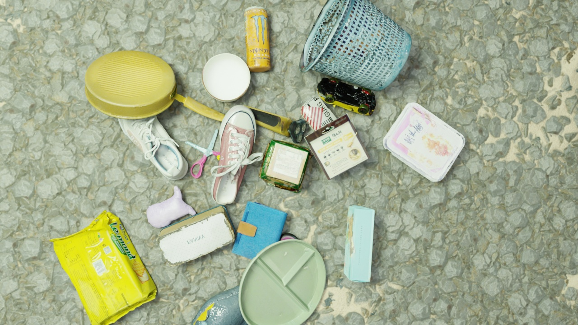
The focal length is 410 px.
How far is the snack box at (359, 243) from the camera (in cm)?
99.7
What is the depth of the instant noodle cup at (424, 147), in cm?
102.2
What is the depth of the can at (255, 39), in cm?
100.3
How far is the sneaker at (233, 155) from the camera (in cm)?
95.7
